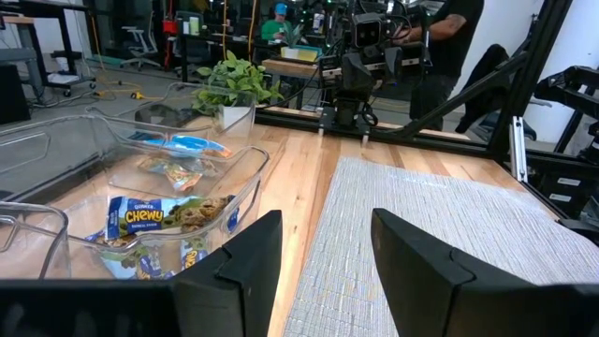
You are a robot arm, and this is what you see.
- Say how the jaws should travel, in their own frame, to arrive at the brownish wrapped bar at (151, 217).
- 15.8 centimetres left; 8.8 centimetres down; 16.5 centimetres forward.
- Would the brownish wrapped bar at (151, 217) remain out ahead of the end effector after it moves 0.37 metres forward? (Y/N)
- N.
